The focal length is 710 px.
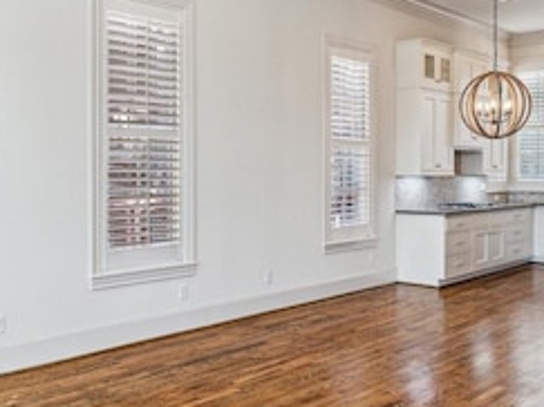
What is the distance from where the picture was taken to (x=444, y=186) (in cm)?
996

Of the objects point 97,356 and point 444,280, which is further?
point 444,280

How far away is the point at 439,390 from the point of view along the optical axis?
454cm

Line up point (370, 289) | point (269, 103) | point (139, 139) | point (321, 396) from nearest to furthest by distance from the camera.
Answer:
1. point (321, 396)
2. point (139, 139)
3. point (269, 103)
4. point (370, 289)

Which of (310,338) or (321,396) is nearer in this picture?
(321,396)

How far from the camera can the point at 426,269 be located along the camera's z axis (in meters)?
8.43

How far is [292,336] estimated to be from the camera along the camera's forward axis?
583cm

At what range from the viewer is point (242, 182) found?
6373mm

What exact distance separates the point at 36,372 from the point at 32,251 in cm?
81

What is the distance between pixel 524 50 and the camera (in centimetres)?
1113

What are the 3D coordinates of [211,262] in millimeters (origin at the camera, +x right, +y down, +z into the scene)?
(-540, 506, 6105)

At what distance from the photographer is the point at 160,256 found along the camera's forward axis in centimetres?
569

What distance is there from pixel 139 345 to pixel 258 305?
147cm

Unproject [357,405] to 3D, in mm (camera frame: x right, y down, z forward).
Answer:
(471, 1159, 4190)

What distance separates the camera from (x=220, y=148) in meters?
6.14

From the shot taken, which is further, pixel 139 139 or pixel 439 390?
pixel 139 139

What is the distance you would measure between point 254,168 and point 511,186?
603cm

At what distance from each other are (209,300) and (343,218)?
220 cm

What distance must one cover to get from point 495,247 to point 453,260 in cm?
134

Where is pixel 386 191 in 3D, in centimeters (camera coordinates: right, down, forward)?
(130, -15, 844)

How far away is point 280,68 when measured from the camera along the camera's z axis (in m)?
6.78

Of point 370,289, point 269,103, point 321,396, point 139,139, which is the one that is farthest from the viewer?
point 370,289

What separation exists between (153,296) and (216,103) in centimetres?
173
